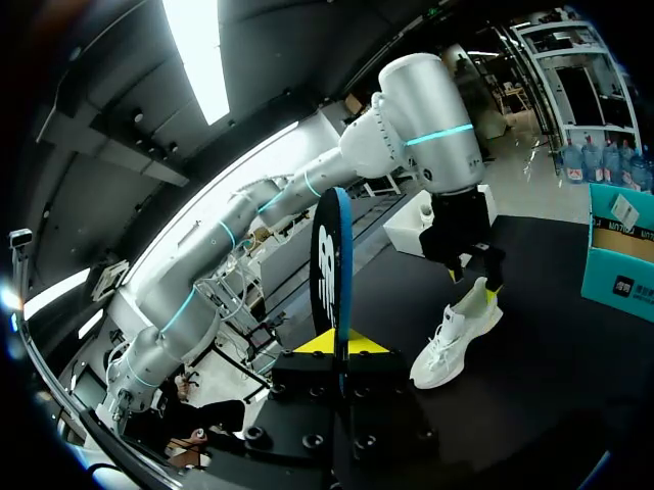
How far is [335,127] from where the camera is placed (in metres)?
4.528

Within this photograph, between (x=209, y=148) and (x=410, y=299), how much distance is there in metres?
5.002

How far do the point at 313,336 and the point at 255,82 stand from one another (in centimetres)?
416.2

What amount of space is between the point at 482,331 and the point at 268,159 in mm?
4888

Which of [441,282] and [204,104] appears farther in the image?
[204,104]

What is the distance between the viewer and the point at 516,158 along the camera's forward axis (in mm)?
2319

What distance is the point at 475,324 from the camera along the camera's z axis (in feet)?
1.224

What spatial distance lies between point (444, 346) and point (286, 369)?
0.400 metres

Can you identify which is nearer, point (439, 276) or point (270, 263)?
point (439, 276)

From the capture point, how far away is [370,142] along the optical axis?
276 mm

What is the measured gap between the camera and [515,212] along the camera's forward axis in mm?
1646

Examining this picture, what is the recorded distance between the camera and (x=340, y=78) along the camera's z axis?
11.286 feet

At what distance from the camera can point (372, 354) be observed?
8.4cm

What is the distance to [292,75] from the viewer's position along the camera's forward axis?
10.574ft

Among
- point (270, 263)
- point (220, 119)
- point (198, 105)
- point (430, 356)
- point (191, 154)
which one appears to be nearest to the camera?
point (430, 356)

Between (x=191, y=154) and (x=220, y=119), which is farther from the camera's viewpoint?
(x=191, y=154)

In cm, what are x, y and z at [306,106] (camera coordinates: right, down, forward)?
(-86.9, -347.2, 425.7)

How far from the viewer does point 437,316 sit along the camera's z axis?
54.9 cm

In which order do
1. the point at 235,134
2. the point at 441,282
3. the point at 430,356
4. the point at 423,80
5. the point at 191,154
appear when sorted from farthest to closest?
the point at 235,134 → the point at 191,154 → the point at 441,282 → the point at 430,356 → the point at 423,80

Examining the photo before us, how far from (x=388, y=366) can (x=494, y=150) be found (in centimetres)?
454.6

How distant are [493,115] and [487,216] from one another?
5.529 m

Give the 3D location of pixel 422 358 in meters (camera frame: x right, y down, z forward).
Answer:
(0.179, 0.240, 0.412)

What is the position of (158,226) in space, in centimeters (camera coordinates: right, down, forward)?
(-419.4, -57.5, 355.6)
